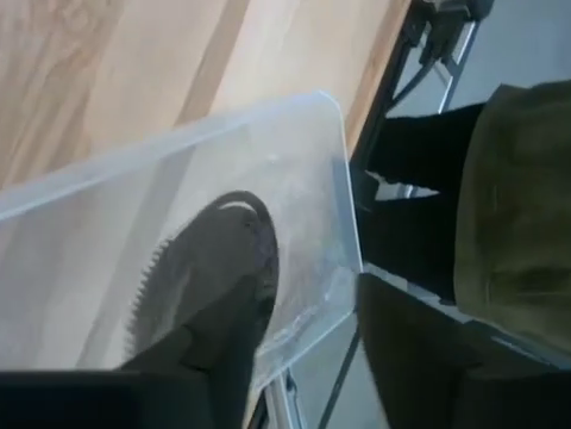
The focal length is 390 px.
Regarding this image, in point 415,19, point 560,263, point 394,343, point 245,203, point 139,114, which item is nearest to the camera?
point 394,343

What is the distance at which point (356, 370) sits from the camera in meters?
1.94

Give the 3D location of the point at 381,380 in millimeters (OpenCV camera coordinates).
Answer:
(22, 38, 89)

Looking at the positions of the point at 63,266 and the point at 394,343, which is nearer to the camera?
the point at 394,343

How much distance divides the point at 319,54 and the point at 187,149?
118mm

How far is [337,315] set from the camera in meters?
0.23

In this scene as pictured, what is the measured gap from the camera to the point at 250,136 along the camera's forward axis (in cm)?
23.5

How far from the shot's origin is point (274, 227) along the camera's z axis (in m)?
0.26

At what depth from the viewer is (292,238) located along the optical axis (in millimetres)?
272

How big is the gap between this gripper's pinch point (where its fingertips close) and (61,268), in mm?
131

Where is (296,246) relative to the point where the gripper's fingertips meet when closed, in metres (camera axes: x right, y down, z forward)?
(0.000, 0.002, 0.164)

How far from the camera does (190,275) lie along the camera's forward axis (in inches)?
8.88

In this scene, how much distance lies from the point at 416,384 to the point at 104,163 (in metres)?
0.17

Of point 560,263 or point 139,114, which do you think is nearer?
point 139,114

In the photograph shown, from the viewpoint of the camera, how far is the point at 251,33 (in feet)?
0.73

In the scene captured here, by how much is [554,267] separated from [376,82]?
0.32 meters

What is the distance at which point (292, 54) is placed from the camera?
0.25 meters

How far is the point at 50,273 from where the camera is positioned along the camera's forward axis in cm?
17.4

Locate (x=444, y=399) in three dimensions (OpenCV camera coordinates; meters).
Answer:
(0.026, 0.030, 0.063)

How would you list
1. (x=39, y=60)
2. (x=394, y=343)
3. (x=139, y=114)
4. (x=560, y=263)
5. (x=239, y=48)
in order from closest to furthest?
1. (x=394, y=343)
2. (x=39, y=60)
3. (x=139, y=114)
4. (x=239, y=48)
5. (x=560, y=263)

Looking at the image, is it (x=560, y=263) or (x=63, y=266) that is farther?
(x=560, y=263)

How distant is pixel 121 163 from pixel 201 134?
0.05m

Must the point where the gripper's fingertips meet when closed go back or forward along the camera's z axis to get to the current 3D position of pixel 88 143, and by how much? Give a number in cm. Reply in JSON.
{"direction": "forward", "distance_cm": 6.8}

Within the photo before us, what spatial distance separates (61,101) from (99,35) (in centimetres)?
3.5

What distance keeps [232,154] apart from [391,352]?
0.17 meters

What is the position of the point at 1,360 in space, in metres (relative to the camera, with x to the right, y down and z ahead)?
(-0.127, 0.065, 0.167)

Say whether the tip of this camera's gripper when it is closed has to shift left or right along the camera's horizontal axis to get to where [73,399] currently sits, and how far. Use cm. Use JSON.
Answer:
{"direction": "left", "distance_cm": 2.7}
